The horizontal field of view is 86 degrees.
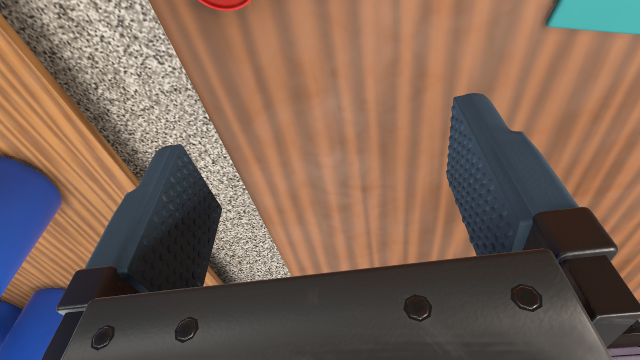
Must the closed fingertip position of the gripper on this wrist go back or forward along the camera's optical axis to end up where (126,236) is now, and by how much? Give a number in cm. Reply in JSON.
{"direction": "back", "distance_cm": 3.6}

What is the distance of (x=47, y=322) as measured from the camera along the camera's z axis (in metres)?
1.628

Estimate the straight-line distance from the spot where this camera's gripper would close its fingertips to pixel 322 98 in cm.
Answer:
13.5

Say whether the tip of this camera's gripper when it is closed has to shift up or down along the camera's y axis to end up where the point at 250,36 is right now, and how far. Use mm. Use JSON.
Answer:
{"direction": "up", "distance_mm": 85}

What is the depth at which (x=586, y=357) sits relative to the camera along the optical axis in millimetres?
50

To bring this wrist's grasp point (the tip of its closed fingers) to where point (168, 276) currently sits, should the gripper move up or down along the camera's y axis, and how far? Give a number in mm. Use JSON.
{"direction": "down", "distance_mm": 37}

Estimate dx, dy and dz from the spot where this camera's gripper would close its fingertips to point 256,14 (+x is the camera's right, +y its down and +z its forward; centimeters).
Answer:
(-4.0, -9.5, 8.1)

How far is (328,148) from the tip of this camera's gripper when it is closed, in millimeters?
161

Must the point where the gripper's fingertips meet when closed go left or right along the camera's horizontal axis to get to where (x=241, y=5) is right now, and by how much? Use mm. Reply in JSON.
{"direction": "left", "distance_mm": 45}

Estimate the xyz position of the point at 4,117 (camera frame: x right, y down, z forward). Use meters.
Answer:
(-0.933, -0.185, 1.016)

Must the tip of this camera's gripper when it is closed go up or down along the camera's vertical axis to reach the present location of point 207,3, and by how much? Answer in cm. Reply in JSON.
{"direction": "up", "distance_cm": 9.2}

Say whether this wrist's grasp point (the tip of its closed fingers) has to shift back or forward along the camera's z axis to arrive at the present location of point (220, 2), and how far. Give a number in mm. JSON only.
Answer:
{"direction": "forward", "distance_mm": 65}

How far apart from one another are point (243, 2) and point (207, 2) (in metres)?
0.020

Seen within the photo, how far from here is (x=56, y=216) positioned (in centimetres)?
135.0

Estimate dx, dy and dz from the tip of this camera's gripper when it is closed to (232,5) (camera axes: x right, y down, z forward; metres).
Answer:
(-0.050, -0.092, 0.066)

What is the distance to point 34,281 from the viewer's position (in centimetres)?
171.5

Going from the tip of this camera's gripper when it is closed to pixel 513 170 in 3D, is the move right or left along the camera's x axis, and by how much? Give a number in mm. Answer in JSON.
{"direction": "right", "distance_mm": 47}

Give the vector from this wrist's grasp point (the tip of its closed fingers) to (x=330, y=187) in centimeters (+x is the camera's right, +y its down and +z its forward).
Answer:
(1.0, 1.5, 19.4)
